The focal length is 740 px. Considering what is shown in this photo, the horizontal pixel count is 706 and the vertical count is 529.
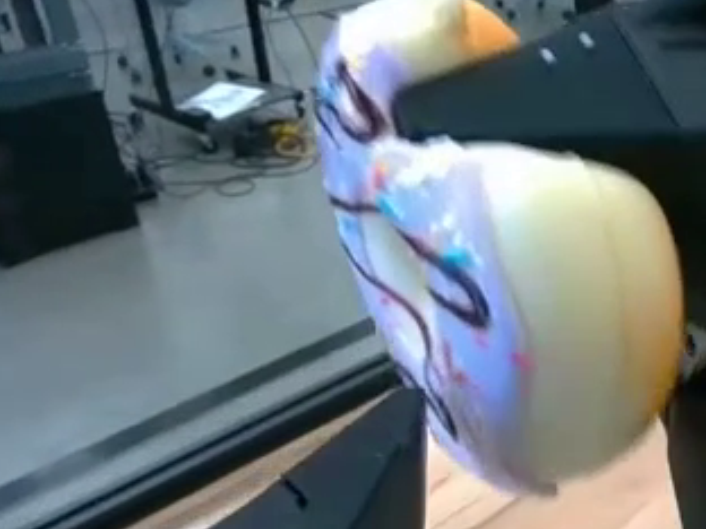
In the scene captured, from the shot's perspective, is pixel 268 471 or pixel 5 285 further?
pixel 5 285

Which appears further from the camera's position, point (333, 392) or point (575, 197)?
point (333, 392)

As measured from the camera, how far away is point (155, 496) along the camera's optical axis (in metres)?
0.440

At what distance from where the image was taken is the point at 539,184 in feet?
0.286

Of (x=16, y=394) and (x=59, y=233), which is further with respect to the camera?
(x=59, y=233)

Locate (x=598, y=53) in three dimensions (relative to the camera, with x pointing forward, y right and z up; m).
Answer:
(0.099, 0.034, 0.030)

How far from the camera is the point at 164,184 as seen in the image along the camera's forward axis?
2.981m

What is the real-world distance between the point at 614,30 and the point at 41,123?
98.45 inches

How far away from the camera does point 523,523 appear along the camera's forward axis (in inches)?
15.48

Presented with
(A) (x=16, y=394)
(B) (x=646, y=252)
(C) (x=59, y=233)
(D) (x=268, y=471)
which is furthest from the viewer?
(C) (x=59, y=233)

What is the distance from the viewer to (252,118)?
3.181 meters

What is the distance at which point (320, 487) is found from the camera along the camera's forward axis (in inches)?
2.91

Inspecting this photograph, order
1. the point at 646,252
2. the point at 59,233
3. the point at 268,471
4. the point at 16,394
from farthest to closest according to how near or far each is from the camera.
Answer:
1. the point at 59,233
2. the point at 16,394
3. the point at 268,471
4. the point at 646,252

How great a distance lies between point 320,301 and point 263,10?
1.747m

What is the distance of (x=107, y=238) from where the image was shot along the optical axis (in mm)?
2633

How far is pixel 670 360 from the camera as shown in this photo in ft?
0.295

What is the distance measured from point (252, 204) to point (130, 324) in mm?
746

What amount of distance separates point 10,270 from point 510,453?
8.630 ft

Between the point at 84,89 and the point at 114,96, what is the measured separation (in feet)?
3.726

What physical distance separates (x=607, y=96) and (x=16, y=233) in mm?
2585

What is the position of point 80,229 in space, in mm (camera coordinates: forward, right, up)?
(2562, -856, 109)

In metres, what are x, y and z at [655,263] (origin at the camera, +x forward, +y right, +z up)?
(0.087, 0.038, 0.000)

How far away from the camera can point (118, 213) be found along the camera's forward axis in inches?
103.11
